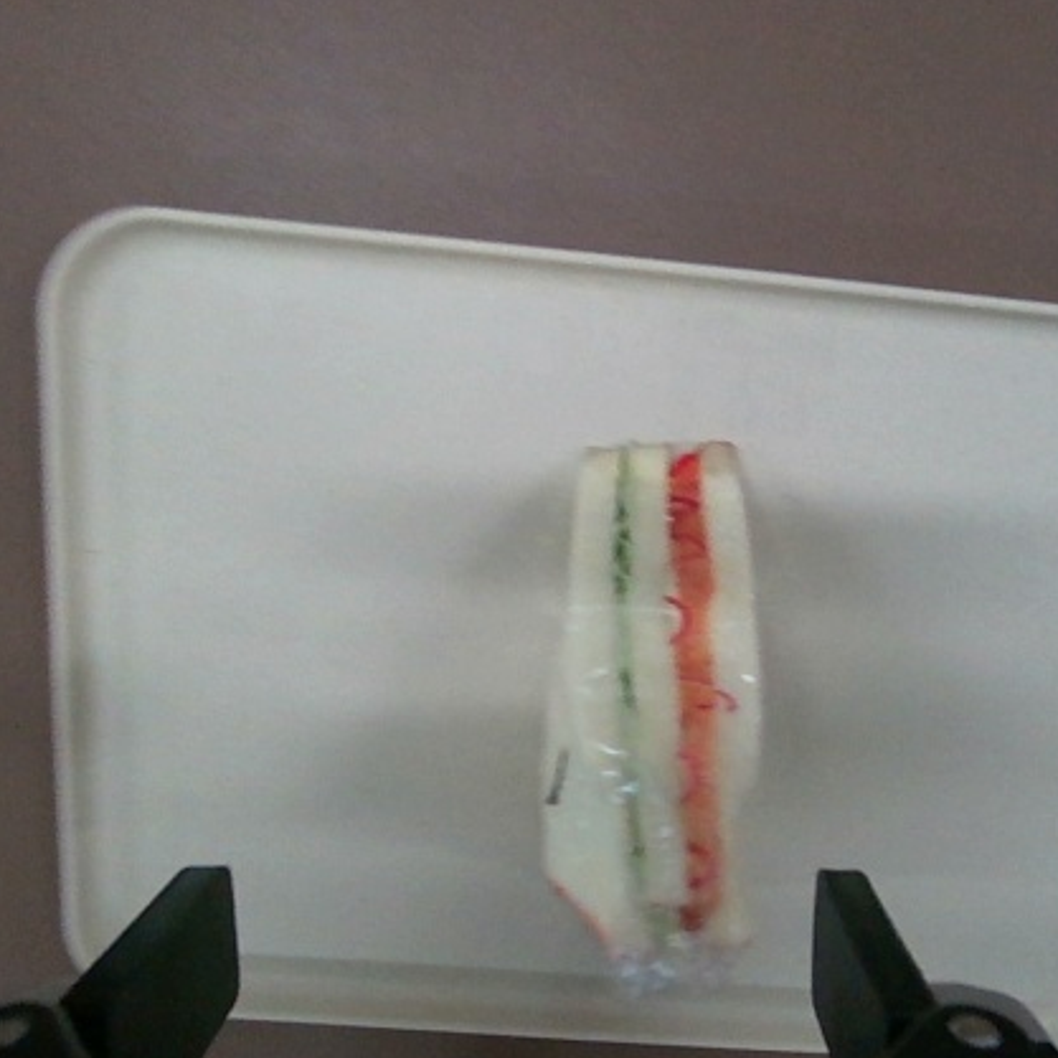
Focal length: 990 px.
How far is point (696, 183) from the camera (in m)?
0.289
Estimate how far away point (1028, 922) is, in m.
0.354
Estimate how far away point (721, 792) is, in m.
0.264
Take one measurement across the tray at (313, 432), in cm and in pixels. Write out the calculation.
Physical size: about 27.0 cm
Edges: (596, 1038), (675, 263)
Apparent size = sqrt((675 - 596)^2 + (1038 - 263)^2) = 779 px
